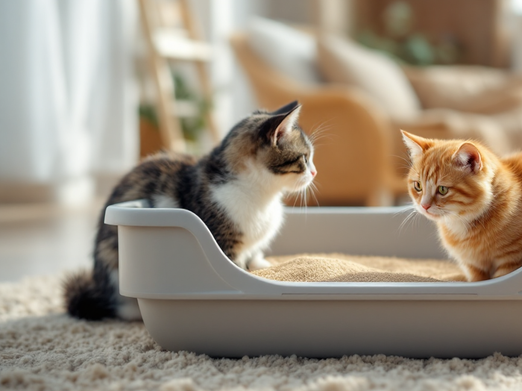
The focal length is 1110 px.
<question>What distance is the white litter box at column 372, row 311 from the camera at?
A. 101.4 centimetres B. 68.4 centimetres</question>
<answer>A. 101.4 centimetres</answer>
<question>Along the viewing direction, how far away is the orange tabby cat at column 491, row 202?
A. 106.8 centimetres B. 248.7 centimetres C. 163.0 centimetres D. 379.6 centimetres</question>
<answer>A. 106.8 centimetres</answer>
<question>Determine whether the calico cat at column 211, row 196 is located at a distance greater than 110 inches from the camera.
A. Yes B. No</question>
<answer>B. No</answer>
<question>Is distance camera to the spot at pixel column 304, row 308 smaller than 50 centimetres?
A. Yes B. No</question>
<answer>B. No</answer>
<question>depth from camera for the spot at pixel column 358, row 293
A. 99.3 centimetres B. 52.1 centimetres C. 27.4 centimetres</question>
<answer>A. 99.3 centimetres</answer>
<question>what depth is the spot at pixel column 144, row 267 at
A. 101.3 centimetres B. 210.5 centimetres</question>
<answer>A. 101.3 centimetres</answer>
